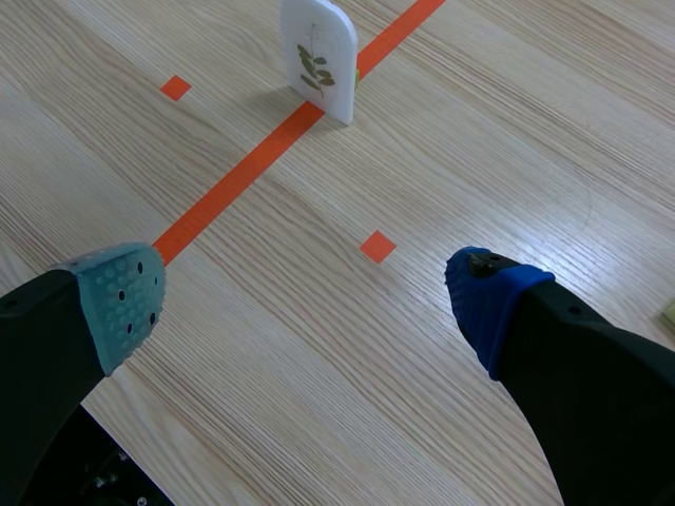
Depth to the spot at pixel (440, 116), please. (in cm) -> 34.9 centimetres
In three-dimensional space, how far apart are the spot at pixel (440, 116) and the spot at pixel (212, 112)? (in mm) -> 192 millimetres
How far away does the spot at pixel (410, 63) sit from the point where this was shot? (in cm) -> 36.8 centimetres
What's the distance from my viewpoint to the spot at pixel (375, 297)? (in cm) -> 29.4 centimetres
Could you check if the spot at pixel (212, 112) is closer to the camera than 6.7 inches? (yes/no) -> no
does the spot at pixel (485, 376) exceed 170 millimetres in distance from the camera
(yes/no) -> yes
